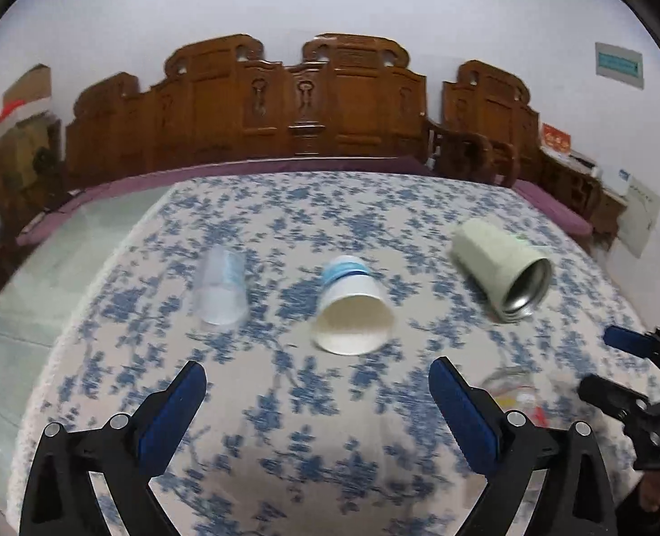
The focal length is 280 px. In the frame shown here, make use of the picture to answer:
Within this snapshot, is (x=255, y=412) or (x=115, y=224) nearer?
(x=255, y=412)

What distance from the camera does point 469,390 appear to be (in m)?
0.082

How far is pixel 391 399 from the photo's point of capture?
21.0cm

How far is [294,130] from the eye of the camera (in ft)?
3.865

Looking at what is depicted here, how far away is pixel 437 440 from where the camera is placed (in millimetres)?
177

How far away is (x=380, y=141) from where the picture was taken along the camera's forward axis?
1224 millimetres

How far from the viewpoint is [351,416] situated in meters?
0.197

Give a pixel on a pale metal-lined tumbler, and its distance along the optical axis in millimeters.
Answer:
(499, 270), 262 millimeters

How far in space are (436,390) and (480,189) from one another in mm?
734

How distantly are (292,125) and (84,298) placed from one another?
115.2cm

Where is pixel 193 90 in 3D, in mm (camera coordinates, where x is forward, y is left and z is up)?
(1039, 656, 889)

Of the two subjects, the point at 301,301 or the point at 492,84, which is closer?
the point at 301,301

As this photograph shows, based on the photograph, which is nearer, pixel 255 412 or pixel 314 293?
pixel 255 412

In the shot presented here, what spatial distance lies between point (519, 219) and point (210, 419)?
695mm

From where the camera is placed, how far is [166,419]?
67 millimetres

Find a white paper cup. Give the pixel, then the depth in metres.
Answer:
(351, 311), 0.227 metres

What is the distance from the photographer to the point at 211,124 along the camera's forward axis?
3.696ft

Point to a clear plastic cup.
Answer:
(222, 288)

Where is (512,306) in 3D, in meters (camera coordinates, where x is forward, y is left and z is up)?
(0.290, -0.229, -0.045)

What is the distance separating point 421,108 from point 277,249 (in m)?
1.223
